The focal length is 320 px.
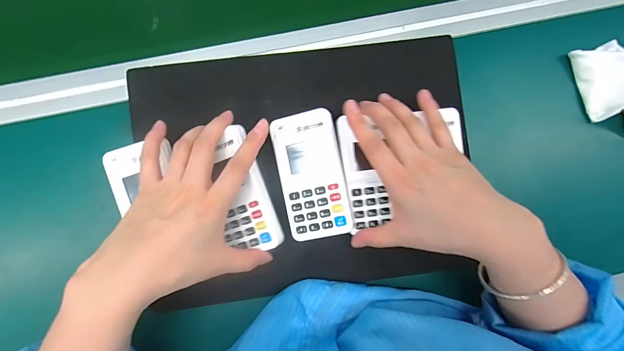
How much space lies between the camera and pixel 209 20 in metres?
1.05

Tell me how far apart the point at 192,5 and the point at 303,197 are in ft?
3.28

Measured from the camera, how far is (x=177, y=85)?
0.54m

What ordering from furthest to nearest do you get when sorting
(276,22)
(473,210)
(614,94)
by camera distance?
1. (276,22)
2. (614,94)
3. (473,210)

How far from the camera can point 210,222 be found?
10.50 inches

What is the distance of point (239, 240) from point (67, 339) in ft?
0.47

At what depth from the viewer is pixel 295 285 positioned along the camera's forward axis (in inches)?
12.51

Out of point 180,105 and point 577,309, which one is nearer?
point 577,309

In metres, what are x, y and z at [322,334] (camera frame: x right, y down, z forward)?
(0.010, 0.151, 0.309)

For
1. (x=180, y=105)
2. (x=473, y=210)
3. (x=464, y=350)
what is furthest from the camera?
(x=180, y=105)

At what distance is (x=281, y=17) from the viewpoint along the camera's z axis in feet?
2.64

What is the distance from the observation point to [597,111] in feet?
1.16

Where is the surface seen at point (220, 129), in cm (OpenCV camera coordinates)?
(-8.4, -4.2, 29.5)

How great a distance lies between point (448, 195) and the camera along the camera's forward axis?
268 mm

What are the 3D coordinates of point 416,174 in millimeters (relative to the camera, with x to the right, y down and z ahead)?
(88, -1, 276)

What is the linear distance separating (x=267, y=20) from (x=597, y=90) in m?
0.69

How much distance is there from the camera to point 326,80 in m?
0.59

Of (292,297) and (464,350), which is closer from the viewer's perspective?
(464,350)

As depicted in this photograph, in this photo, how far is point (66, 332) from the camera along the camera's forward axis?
227mm

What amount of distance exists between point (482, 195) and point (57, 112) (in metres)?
0.45

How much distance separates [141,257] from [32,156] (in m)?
0.25

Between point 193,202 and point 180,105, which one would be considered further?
point 180,105

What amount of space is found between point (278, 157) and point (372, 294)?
167 mm
